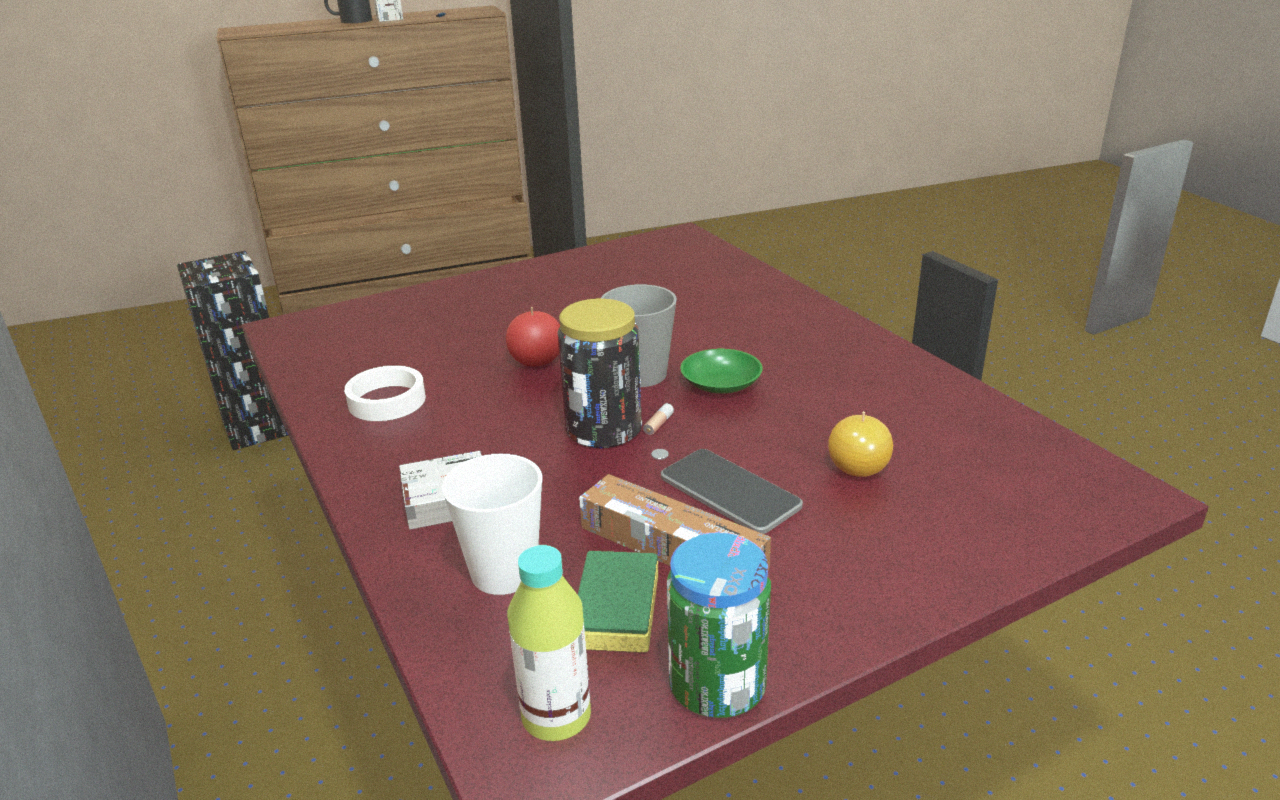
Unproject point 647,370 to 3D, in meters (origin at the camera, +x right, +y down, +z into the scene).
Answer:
(0.009, -0.036, 1.167)

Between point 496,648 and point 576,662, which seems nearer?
point 576,662

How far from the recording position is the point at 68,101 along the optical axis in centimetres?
276.8

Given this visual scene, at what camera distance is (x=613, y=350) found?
3.288 feet

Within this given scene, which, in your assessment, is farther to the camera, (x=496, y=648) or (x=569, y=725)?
(x=496, y=648)

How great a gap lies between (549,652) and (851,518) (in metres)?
0.38

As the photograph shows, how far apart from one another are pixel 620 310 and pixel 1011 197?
3.14 meters

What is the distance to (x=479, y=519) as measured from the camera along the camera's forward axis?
80.8 cm

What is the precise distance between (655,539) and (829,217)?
2.91m

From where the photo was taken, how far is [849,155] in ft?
12.13

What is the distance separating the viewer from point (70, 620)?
1071 millimetres

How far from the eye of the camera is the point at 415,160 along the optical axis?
272.8 centimetres

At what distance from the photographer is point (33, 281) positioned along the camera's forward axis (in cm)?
296.0

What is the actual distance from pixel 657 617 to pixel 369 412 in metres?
0.47

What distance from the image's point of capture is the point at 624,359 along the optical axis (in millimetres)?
1015

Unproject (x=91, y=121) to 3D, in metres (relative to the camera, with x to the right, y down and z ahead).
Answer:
(-1.596, -0.810, 2.810)

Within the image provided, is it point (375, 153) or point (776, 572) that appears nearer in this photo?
point (776, 572)
